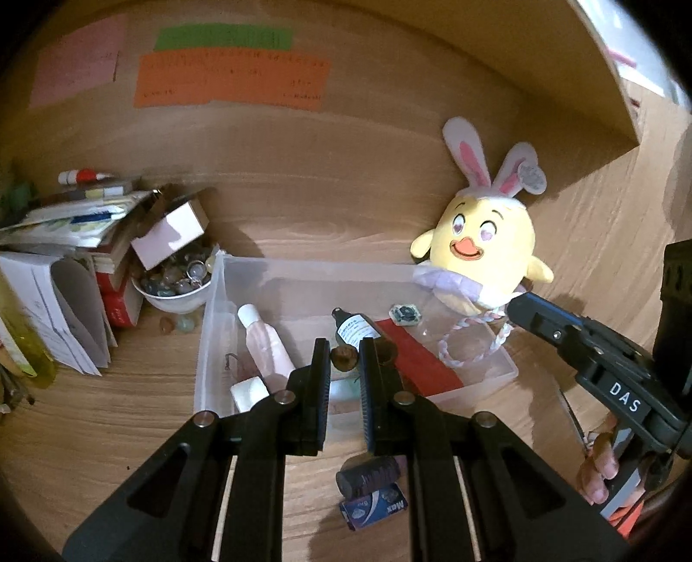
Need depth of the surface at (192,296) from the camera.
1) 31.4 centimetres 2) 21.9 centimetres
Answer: 2) 21.9 centimetres
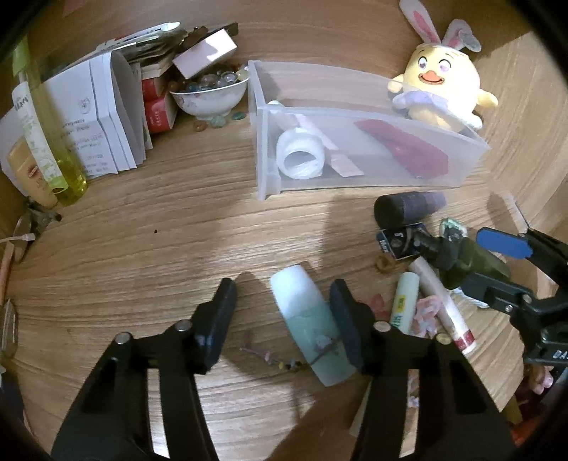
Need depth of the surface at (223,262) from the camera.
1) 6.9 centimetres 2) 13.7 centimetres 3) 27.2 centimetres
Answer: 2) 13.7 centimetres
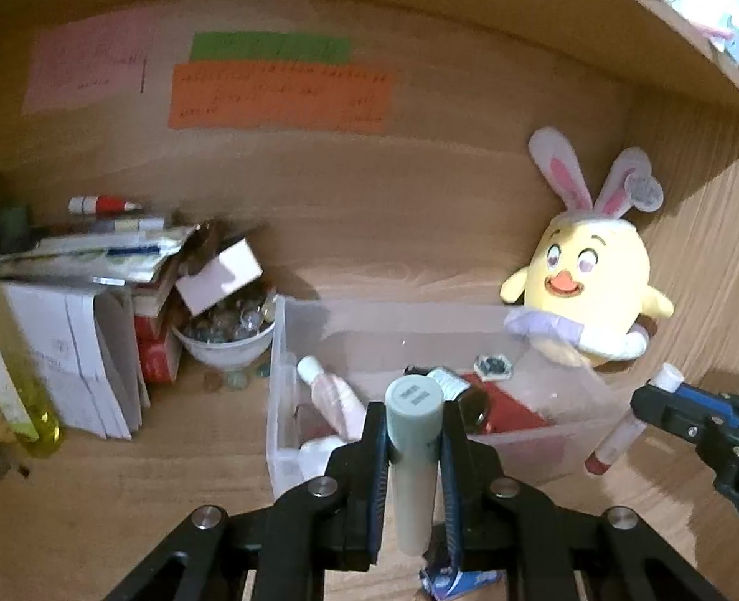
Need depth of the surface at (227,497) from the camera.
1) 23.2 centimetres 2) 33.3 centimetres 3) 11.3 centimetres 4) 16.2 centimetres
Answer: 1) 23.2 centimetres
